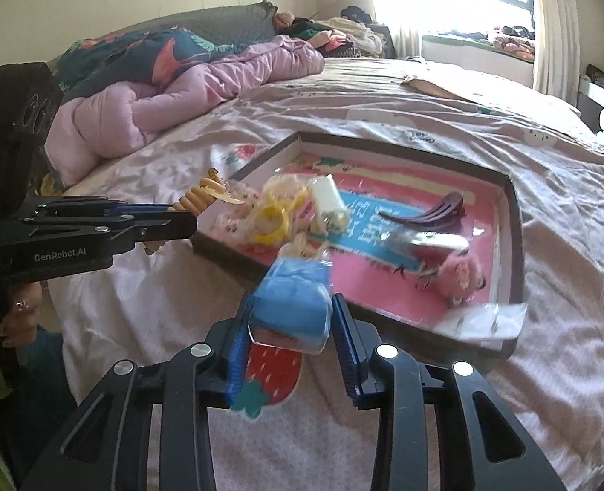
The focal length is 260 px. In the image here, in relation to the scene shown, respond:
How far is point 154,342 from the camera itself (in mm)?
179

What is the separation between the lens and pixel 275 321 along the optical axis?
0.10 m

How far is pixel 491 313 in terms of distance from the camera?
0.13 m

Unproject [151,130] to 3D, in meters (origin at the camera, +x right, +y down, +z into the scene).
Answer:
(-0.459, -0.349, 0.648)

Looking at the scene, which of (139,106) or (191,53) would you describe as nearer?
(139,106)

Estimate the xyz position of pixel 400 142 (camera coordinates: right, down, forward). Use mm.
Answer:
(160, -164, 376)

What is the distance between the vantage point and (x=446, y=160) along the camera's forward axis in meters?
0.27

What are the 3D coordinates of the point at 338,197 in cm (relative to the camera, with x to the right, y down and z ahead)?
(3.2, -4.2, 22.7)

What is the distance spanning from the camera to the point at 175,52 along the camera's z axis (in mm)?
599

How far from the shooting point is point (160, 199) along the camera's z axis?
0.34 meters

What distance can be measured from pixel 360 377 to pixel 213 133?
55.0 cm

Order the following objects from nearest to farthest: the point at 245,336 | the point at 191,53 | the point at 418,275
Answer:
the point at 245,336
the point at 418,275
the point at 191,53

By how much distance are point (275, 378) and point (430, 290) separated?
0.13 metres

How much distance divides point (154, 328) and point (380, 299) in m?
0.19

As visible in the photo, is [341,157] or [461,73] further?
[461,73]

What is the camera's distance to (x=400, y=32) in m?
1.74

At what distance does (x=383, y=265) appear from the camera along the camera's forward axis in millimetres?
214

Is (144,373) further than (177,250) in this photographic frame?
No

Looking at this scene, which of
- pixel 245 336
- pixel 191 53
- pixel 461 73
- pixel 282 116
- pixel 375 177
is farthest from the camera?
pixel 461 73

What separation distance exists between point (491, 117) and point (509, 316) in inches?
19.96

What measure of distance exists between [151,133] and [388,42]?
2350 mm

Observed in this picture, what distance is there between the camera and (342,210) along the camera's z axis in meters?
0.21

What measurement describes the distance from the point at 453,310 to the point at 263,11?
239.1cm
